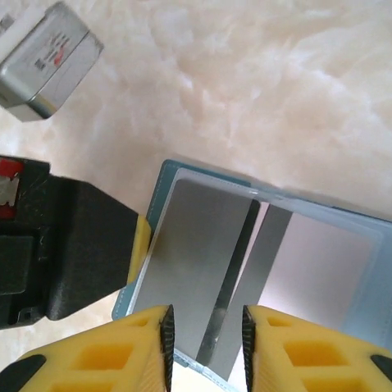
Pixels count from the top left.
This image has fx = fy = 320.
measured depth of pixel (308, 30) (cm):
17.9
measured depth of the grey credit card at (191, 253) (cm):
18.4
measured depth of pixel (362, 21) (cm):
16.6
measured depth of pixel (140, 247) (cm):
16.2
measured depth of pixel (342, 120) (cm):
16.2
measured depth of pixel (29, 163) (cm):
11.3
